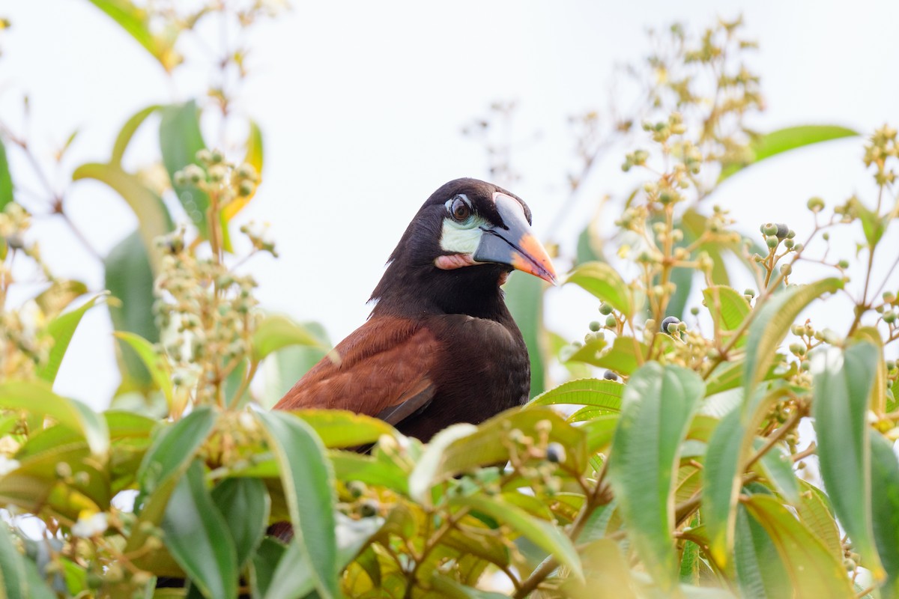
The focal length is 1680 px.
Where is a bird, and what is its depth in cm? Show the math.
Pixel: (439, 320)
Opposite edges: (377, 415), (517, 197)
Apparent size = √((517 − 377)² + (415 − 197)²) = 259 px
Physical size ≈ 14.0 cm
Distance = focal length × physical size ÷ apparent size = 1680 × 14.0 ÷ 259 = 90.8 cm
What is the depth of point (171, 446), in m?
0.582
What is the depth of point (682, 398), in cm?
58.1
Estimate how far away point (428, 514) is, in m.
0.597
